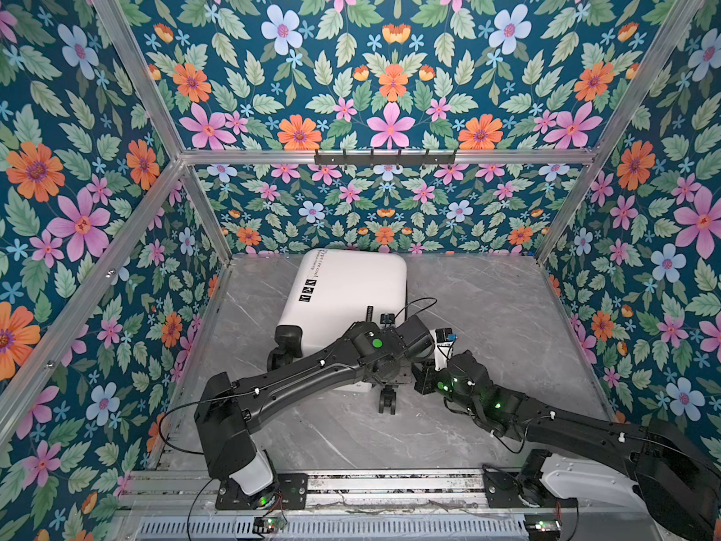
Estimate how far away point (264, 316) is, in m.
1.06
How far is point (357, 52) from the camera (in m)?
0.76
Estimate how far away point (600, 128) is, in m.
0.90
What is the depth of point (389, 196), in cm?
107.3
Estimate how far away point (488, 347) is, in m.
0.99
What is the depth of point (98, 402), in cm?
69.8
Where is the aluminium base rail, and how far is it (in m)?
(420, 492), 0.759 m
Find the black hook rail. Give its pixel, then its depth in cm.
(344, 160), 93.5 cm
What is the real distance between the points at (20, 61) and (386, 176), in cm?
78.7
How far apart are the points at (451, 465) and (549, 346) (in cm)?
47.0
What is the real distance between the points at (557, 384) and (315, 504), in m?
0.70
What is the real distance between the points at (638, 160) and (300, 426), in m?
1.09
